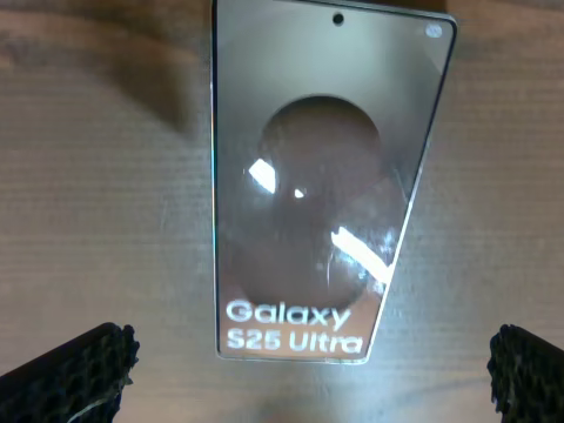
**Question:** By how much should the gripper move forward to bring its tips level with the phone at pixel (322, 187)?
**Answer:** Approximately 6.3 centimeters.

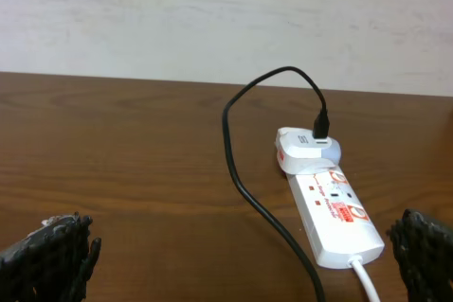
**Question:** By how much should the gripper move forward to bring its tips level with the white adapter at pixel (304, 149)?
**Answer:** Approximately 23.1 centimeters.

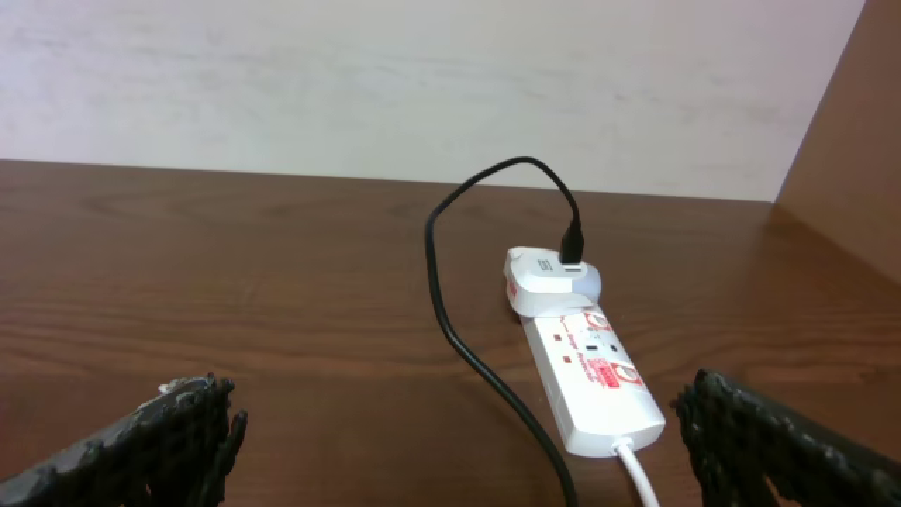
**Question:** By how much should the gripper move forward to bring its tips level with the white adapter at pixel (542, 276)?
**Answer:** Approximately 23.4 centimeters.

